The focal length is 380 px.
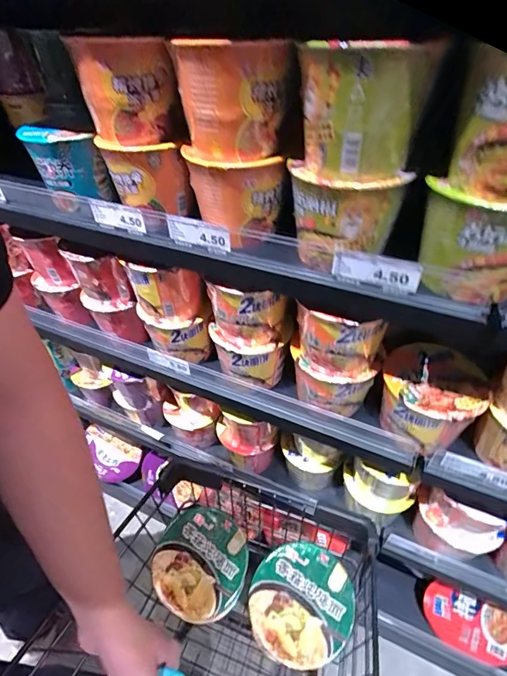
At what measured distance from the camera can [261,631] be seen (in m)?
0.47

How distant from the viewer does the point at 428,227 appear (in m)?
0.37

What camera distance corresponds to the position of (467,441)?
566mm

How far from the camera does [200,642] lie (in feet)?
2.08

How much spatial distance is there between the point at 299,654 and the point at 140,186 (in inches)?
23.89

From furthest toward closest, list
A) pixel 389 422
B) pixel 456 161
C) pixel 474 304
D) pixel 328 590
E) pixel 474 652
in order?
pixel 474 652
pixel 389 422
pixel 328 590
pixel 474 304
pixel 456 161

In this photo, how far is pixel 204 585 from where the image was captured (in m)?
0.51

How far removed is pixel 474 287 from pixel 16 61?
830 millimetres

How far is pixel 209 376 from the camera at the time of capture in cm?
66.4

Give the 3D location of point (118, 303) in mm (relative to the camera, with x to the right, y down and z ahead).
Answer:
(-242, -61, 678)

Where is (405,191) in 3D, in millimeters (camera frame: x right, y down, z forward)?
(148, -142, 370)

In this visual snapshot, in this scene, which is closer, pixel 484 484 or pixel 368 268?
pixel 368 268

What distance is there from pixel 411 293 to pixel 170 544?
472 mm

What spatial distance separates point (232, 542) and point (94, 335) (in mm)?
455

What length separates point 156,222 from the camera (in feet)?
1.64

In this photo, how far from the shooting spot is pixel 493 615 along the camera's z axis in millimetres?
758

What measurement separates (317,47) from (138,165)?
0.854ft

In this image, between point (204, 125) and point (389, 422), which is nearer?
point (204, 125)

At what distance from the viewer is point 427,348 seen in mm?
563

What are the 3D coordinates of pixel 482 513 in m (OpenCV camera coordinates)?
(0.346, 0.265, 0.573)

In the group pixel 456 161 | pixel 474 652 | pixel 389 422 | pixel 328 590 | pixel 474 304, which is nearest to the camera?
pixel 456 161

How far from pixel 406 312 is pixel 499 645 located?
2.621 ft

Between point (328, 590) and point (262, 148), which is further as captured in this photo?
point (328, 590)
